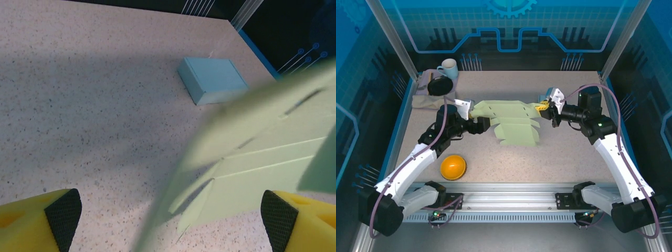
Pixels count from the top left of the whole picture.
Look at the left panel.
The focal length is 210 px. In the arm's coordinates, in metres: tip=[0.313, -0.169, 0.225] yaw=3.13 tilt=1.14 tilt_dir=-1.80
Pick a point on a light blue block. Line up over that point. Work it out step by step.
Light blue block: pixel (213, 80)
Where the gripper would land: (99, 243)
Error right in the picture ~ 0.176 m
Error up in the picture ~ 0.327 m
Picture right, in the arm's axes = (cos(yaw), sin(yaw)) = (cos(3.13), sin(3.13)) = (-1.000, 0.012)
Picture up, in the arm's axes = (-sin(yaw), cos(yaw)) = (-0.012, -1.000)
Move = error right * picture right + error up * picture up = 0.176 * (-1.000, 0.012) + 0.327 * (-0.012, -1.000) = (-0.180, -0.325) m
New position = tip + move = (0.313, -0.169) + (-0.180, -0.325) = (0.133, -0.494) m
Length of the move = sqrt((-0.180)**2 + (-0.325)**2) = 0.372 m
Already lined up (within 0.02 m)? 0.372 >= 0.02, so no
